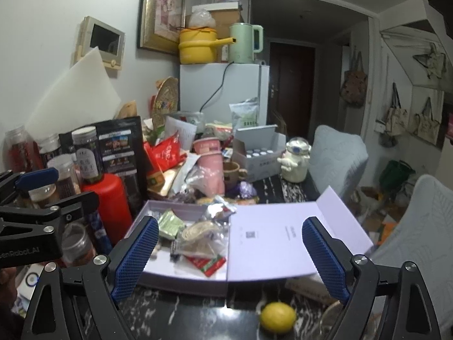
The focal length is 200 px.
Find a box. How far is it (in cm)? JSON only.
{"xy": [255, 137], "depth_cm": 74.9}
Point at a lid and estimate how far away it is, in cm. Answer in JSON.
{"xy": [87, 133], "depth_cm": 32.2}
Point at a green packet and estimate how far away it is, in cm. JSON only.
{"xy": [169, 223], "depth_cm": 42.2}
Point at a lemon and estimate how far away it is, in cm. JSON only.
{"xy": [278, 316], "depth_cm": 22.5}
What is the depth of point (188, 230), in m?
0.398
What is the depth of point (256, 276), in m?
0.286
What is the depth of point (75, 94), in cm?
41.4
